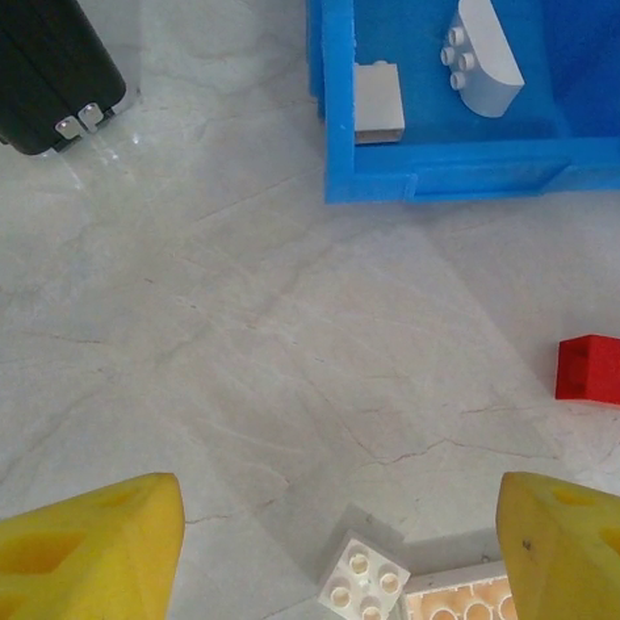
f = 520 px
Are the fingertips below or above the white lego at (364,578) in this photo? Above.
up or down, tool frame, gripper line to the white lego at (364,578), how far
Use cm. Down: 14.0 centimetres.
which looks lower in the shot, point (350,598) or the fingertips Point (350,598).
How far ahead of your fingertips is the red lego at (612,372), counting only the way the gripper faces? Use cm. Approx. 13.6 centimetres.
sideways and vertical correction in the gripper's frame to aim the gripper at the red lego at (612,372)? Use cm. Right: 13.1 centimetres and down: 6.2 centimetres.
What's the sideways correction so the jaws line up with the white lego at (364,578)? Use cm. Right: 1.3 centimetres.
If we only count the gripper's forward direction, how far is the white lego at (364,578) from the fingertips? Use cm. Approx. 8.6 centimetres.
